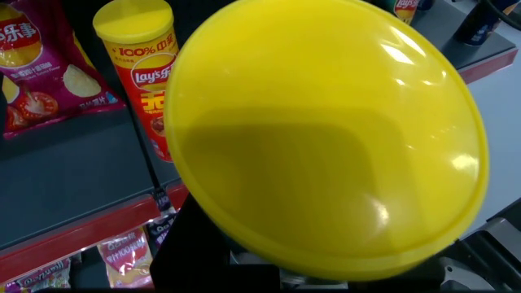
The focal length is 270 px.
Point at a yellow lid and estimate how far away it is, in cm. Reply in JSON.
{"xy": [131, 21], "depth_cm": 23.3}
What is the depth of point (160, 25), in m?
0.234
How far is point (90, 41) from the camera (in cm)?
45.9
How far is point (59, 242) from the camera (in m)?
0.330
